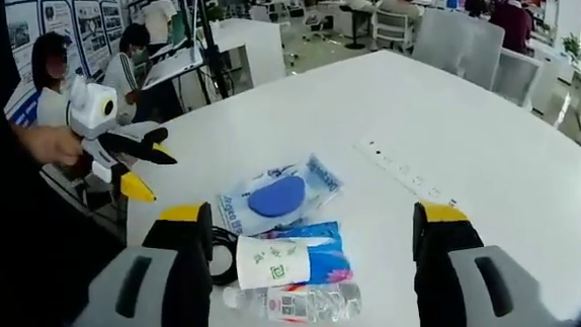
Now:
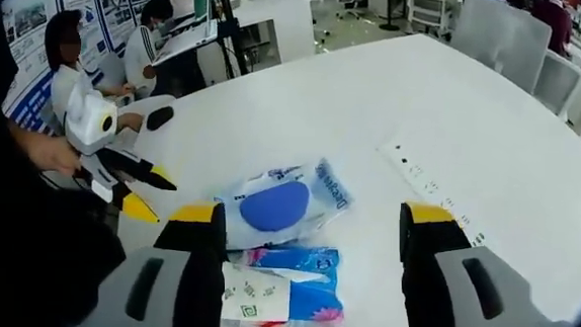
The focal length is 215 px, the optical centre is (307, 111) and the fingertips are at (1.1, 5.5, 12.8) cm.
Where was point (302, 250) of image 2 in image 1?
[307, 226]
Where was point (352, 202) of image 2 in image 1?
[342, 185]
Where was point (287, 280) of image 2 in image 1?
[304, 242]
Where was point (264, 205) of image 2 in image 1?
[269, 197]
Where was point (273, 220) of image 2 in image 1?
[278, 207]
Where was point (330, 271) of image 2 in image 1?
[335, 236]
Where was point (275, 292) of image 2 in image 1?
[297, 252]
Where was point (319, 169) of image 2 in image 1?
[309, 164]
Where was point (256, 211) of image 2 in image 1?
[262, 202]
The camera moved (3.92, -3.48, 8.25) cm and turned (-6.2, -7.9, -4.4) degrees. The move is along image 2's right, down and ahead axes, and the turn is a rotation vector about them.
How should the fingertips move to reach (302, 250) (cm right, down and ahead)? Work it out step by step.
In image 1: (307, 226)
Lens distortion: too large to triangulate
Depth ≈ 24.3 cm
Right of the camera ≈ -0.7 cm
Down from the camera ≈ 18.5 cm
Offset = (right, down, depth) − fingertips = (-0.7, 18.5, 24.3) − (1.1, 5.5, 12.8) = (-1.8, 13.0, 11.5) cm
Would the fingertips close on that exact spot? no
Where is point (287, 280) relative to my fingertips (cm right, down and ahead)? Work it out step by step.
In image 1: (304, 242)
Lens distortion: too large to triangulate
Depth ≈ 17.0 cm
Right of the camera ≈ -2.0 cm
Down from the camera ≈ 17.4 cm
Offset = (right, down, depth) − fingertips = (-2.0, 17.4, 17.0) − (1.1, 5.5, 12.8) = (-3.1, 11.9, 4.2) cm
Would the fingertips close on that exact spot? no
